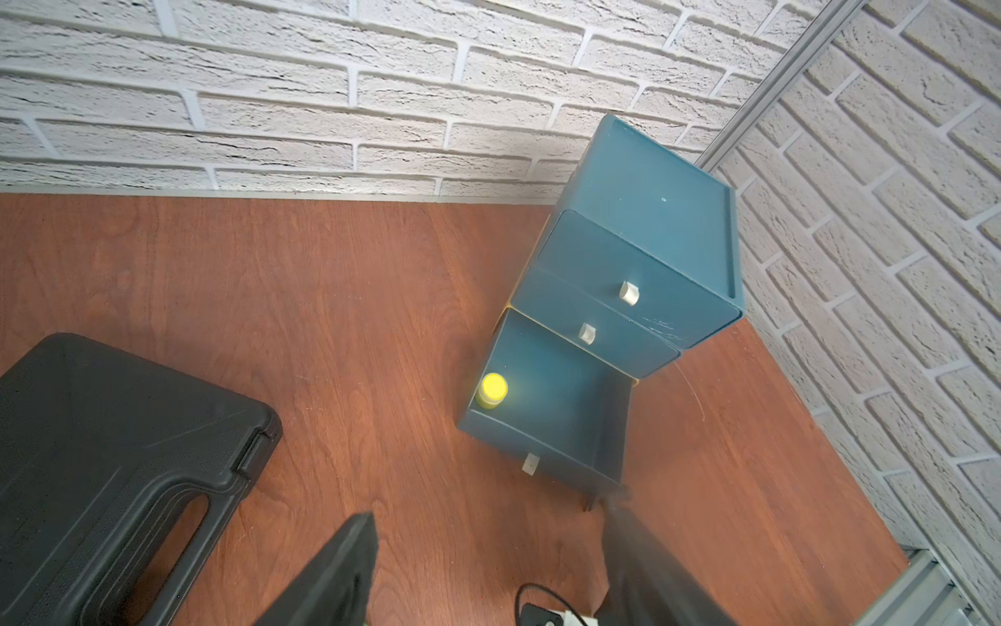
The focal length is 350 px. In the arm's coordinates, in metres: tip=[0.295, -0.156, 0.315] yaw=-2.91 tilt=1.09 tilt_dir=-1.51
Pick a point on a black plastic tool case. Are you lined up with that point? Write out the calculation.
Black plastic tool case: at (108, 459)
Spot straight below the gripper: (396, 558)
Gap right in the image ≈ -0.223 m
Gap up in the image ≈ 0.056 m
Image right, in the arm's axes = (cos(yaw), sin(yaw)) = (cos(-2.91), sin(-2.91)) = (-0.973, -0.230)
Image up, in the arm's axes = (-sin(yaw), cos(yaw)) = (0.230, -0.973)
Move = gap right * image right + gap up * image up = -0.223 * (-0.973, -0.230) + 0.056 * (0.230, -0.973) = (0.230, -0.003) m
Goal = tip + move = (0.295, -0.156) + (0.230, -0.003) = (0.525, -0.159) m
Length of the move = sqrt(0.230^2 + (-0.003)^2) = 0.230 m
Lined up (within 0.02 m)? 0.230 >= 0.02, so no
